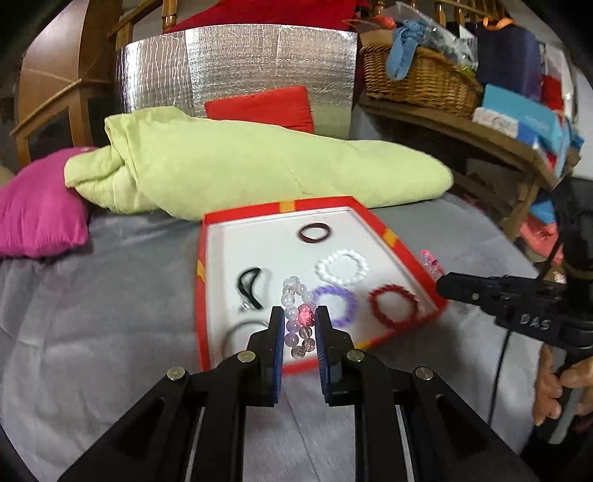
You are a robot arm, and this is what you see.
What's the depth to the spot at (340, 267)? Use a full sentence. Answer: In this image, the depth of the spot at (340, 267) is roughly 0.294m.
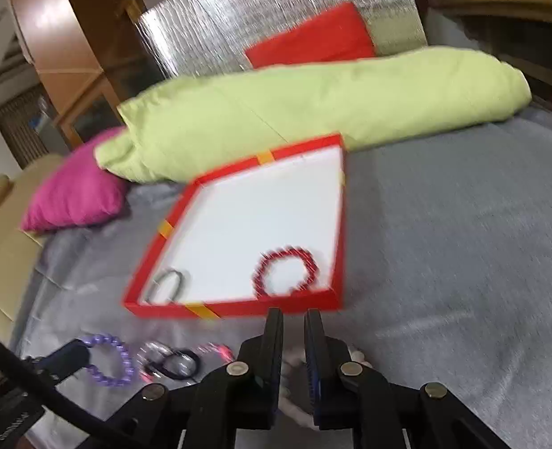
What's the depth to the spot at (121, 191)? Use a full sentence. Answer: In this image, the depth of the spot at (121, 191) is roughly 0.610m.
